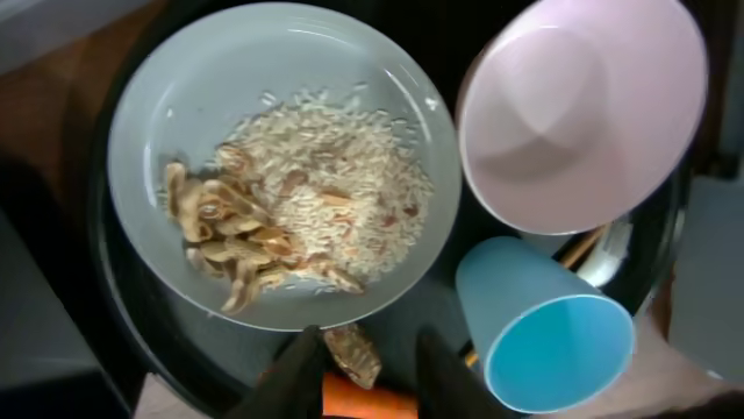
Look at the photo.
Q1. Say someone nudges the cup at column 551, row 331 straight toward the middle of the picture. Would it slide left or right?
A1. left

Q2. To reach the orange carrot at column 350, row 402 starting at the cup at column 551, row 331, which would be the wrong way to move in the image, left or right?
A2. right

